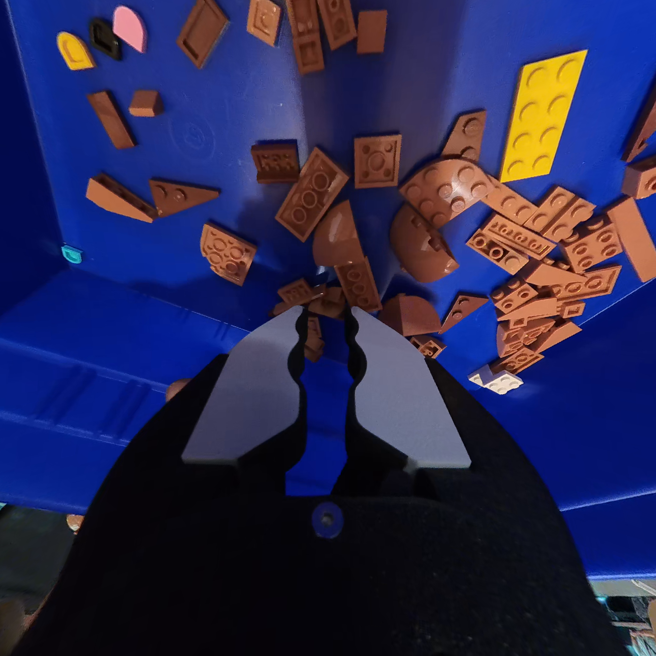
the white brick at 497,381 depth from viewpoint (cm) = 16.8
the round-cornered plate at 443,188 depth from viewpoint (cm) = 10.0
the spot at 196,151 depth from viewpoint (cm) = 10.5
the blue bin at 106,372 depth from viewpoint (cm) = 12.7
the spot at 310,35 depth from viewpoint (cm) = 7.8
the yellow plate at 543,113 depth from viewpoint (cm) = 8.7
